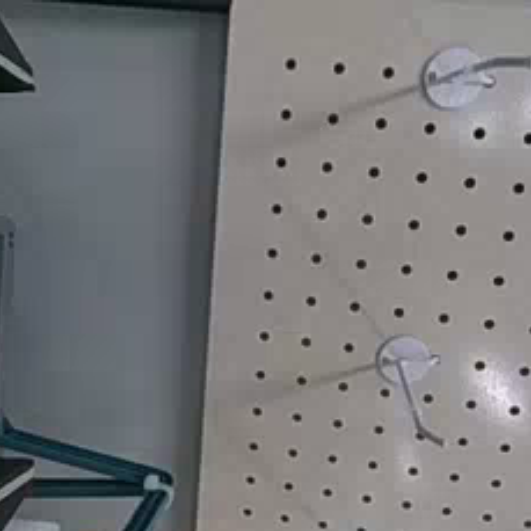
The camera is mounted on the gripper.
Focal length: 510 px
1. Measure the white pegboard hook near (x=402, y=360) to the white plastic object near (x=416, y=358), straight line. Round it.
1 centimeter
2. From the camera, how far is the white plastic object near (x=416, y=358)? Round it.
33 centimeters
